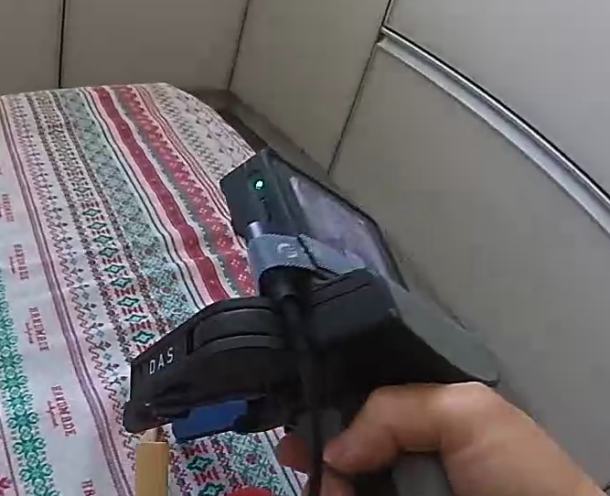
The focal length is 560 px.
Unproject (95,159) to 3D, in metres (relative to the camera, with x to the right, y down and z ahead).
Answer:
(-0.193, -0.091, 0.514)

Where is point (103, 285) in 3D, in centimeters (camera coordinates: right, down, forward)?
(-14.5, 2.4, 39.0)

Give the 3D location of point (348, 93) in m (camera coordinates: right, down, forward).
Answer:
(0.091, -0.286, 1.020)

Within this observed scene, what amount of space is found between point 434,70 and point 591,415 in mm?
551

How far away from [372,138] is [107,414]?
79.4cm

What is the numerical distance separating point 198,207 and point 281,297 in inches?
12.67

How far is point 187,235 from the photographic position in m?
0.46

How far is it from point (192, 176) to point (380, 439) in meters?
0.40

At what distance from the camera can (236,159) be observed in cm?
57.6

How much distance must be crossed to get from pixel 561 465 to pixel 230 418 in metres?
0.17

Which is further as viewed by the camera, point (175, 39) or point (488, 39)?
point (175, 39)

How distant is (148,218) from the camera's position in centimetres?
46.5

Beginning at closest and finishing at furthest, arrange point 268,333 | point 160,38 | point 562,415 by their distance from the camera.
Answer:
point 268,333 → point 562,415 → point 160,38

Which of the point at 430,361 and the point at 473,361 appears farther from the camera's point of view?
the point at 473,361

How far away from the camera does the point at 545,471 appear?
15.8cm

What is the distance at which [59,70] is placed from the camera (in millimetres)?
1026

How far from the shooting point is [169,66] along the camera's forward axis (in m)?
1.18

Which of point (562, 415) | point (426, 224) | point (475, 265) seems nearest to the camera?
point (562, 415)

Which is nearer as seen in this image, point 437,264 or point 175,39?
point 437,264

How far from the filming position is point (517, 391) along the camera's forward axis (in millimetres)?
826

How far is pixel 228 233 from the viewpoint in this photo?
0.48 meters

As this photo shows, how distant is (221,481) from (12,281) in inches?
8.33

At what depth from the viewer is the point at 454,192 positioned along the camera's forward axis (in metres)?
0.88
